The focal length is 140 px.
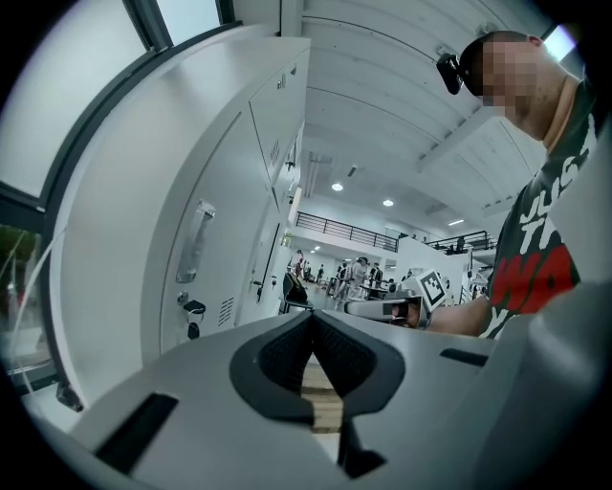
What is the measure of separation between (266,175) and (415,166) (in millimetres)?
2238

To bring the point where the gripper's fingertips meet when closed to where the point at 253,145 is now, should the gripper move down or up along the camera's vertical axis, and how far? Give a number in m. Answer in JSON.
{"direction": "up", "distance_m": 0.245}

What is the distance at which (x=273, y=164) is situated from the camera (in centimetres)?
39.2

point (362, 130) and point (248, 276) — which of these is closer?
point (248, 276)

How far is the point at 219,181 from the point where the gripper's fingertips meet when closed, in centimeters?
21.0

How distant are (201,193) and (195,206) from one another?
0.017 m

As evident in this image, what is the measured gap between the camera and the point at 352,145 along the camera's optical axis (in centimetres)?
158.6

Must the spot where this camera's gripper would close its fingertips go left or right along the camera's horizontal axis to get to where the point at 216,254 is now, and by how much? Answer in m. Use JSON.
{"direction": "left", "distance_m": 0.165}

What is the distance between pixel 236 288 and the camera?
351 millimetres

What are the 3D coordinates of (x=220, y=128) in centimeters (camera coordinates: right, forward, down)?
(-11.2, 14.0, -14.7)

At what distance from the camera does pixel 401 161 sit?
5.416 ft

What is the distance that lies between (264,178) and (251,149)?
0.121m

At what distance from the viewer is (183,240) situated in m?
0.140

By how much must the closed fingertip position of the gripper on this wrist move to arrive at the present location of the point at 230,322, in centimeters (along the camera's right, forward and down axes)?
(-22.1, 23.4, 16.8)

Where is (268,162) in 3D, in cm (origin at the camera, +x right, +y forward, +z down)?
(-10.6, 35.1, -21.7)

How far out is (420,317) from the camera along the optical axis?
19.2cm

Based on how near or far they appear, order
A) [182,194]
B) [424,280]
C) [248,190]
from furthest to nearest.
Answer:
[248,190] > [424,280] > [182,194]

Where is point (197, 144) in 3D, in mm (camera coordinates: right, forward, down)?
(-122, 118, -110)

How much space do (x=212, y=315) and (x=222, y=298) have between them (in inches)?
1.72

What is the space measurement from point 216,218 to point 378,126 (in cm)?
197.6

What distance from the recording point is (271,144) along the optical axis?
327mm

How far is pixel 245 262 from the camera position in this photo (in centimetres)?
37.9

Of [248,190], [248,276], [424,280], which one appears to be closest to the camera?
[424,280]

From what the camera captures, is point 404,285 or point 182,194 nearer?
point 182,194

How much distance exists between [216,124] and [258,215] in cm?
28.2

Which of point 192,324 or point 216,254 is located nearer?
point 192,324

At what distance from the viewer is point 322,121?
145.0cm
